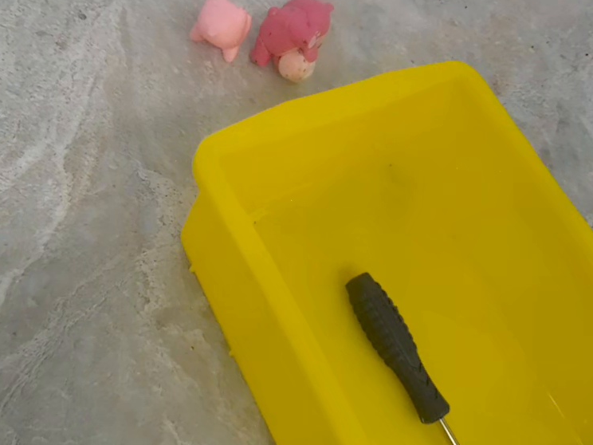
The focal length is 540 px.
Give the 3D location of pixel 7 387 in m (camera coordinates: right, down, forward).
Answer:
(-0.124, 0.066, 0.218)

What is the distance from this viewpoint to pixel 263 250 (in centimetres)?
20.9

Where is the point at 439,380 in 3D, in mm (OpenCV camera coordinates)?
(73, 78, 307)

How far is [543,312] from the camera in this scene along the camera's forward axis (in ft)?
1.034

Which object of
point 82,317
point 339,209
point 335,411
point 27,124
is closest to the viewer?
point 335,411

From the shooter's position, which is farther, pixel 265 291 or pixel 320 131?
pixel 320 131

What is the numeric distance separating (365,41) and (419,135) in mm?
104

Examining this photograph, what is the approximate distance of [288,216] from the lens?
30.7 cm

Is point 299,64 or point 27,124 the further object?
point 299,64

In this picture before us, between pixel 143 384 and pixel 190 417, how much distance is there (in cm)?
2.5

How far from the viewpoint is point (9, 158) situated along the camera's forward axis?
0.838ft

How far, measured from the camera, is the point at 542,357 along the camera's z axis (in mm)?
325

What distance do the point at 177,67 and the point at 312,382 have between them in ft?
0.676

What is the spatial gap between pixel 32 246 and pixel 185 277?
0.250 feet

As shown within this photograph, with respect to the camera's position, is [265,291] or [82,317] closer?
[265,291]

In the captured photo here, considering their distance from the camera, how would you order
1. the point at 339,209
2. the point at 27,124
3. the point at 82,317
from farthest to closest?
1. the point at 339,209
2. the point at 27,124
3. the point at 82,317

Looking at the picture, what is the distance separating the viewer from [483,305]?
33.8 centimetres

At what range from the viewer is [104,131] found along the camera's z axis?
0.284 metres

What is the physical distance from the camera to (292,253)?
30.0cm

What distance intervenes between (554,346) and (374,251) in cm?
10.3

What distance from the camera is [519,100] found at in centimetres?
44.5

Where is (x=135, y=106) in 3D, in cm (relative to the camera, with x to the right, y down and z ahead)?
(-9.5, -6.3, 29.8)
